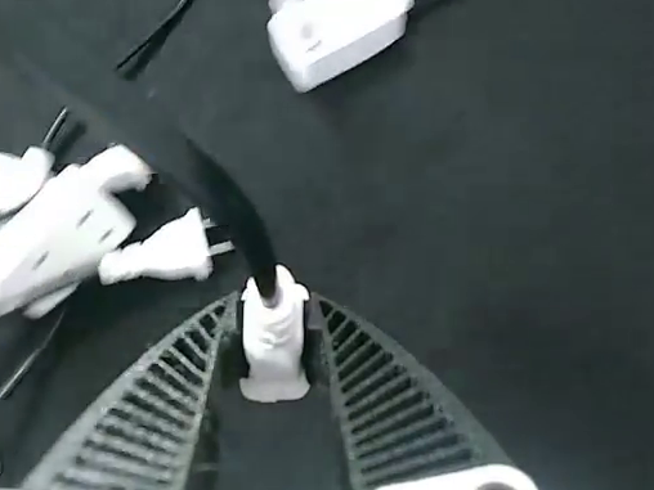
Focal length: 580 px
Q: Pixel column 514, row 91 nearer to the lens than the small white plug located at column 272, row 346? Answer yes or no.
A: no
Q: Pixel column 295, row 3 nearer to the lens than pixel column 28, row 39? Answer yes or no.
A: no
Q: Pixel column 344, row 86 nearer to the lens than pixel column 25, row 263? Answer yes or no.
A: no
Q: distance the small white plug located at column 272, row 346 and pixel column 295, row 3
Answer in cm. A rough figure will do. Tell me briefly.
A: Estimated: 16 centimetres.
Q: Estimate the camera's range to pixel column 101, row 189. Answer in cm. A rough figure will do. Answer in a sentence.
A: It's roughly 22 centimetres from the lens.
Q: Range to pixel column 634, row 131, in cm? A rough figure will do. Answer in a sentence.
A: It's about 23 centimetres away.
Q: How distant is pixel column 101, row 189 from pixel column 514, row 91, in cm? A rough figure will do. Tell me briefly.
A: approx 17 centimetres
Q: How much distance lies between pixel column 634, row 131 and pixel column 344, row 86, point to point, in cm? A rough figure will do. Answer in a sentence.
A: That's roughly 11 centimetres.
